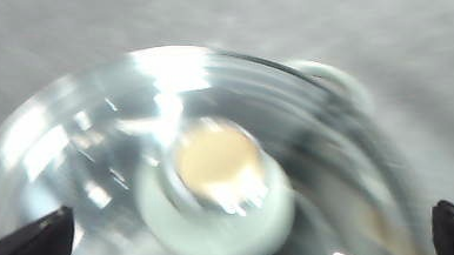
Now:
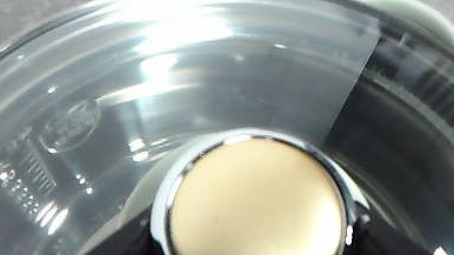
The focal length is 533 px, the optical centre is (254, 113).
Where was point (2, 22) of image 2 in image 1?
[38, 76]
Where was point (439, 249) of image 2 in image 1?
on the gripper
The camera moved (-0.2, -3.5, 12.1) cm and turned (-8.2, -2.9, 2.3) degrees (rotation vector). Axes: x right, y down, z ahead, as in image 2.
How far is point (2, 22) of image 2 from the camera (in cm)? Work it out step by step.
In image 1: (38, 76)
Lens distortion: small
With the camera's turn undone = (38, 76) rotated by (8.2, 2.9, -2.3) degrees = (62, 8)
Disparity in x = 62 - 2 = 60 px
Pixels from centre = 62 - 254 = -192 px
Depth = (focal length · move right - pixels from centre · move ahead) / disparity = (533 · (-0.2) - (-192) · 12.1) / 60 = (-106.6 - (-2323.2)) / 60 = 2216.6 / 60 = 36.9 cm
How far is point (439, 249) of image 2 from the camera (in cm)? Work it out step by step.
In image 1: it moves with the camera, so can't triangulate
Depth by eye ≈ 10.3 cm
